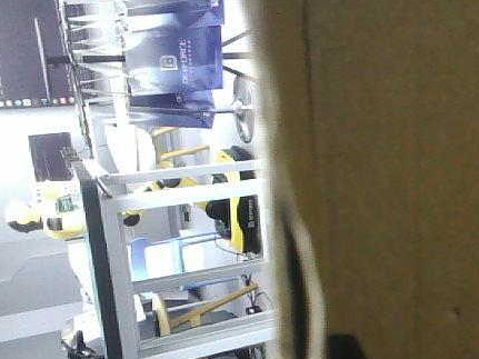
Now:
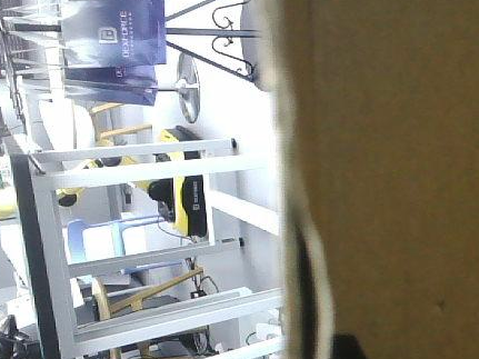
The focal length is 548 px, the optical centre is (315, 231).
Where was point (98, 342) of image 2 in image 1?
[160, 358]
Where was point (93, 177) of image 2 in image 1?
[156, 198]
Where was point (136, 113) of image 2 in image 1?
[194, 135]
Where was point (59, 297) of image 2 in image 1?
[123, 313]
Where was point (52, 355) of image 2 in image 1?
out of view
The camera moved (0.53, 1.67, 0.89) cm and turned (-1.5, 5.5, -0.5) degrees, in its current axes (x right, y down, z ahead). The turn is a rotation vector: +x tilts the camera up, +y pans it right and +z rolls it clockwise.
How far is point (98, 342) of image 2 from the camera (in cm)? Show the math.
Match in image 1: (160, 358)
Lens distortion: small
Without the rotation = (160, 358) rotated by (1.5, -5.5, 0.5) degrees = (101, 345)
Parallax in x = 101 - 98 = 3 px, too small to triangulate
Estimated depth ≈ 312.5 cm
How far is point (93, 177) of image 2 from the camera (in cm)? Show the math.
Match in image 1: (156, 198)
Lens distortion: small
Without the rotation = (156, 198) rotated by (1.5, -5.5, 0.5) degrees = (97, 181)
Parallax in x = 97 - 93 = 4 px, too small to triangulate
Estimated depth ≈ 313.0 cm
